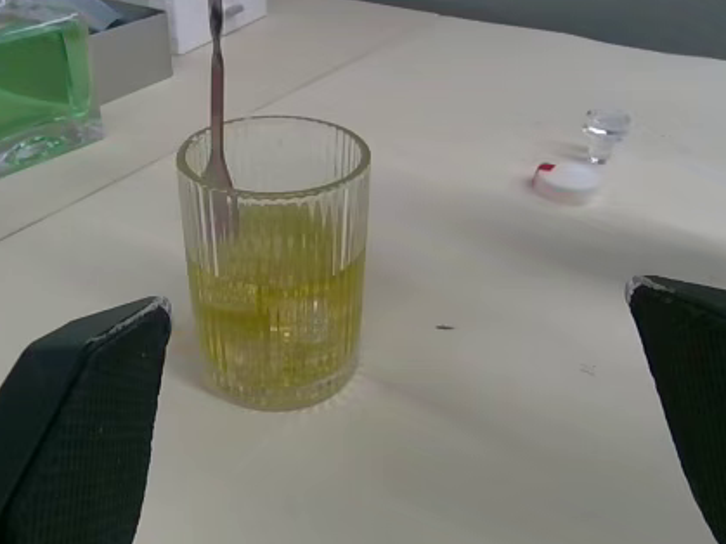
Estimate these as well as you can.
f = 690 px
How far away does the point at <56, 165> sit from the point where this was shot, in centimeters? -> About 42.6cm.
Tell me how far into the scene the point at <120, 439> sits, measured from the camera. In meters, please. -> About 0.079m.
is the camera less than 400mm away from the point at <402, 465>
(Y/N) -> Y.
